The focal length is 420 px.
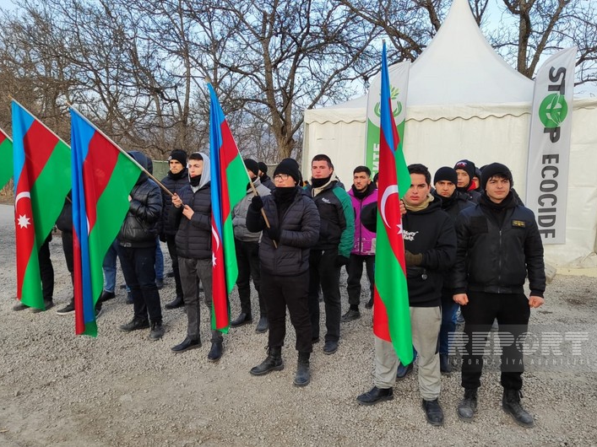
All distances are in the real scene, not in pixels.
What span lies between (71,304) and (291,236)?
351cm

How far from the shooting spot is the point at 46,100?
573 inches

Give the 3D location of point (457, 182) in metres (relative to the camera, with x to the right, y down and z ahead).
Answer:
(1.47, -0.38, 4.00)

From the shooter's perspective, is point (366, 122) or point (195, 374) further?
point (366, 122)

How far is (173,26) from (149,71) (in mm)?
1808

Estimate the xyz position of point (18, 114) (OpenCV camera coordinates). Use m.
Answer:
(-2.73, -1.07, 4.04)

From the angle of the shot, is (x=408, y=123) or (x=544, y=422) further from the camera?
(x=408, y=123)

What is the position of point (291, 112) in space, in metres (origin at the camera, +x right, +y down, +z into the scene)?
(-0.28, -4.44, 17.00)

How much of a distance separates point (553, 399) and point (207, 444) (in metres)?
2.65

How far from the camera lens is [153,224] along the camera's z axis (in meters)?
4.19

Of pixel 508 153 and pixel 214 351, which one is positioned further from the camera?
pixel 508 153

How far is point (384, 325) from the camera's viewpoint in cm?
294

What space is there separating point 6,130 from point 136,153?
44.0 feet

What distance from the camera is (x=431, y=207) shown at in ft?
9.94

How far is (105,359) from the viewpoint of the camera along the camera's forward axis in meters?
3.93

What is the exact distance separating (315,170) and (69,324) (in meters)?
3.30

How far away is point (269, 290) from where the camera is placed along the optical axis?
11.5 feet

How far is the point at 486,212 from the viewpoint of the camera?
297 centimetres

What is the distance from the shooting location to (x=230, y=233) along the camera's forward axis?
3503 millimetres

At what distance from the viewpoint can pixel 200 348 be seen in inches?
164

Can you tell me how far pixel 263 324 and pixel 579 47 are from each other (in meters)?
14.9

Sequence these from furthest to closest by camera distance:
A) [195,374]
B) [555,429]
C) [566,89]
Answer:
[566,89] → [195,374] → [555,429]

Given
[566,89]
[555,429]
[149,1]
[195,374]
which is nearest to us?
[555,429]
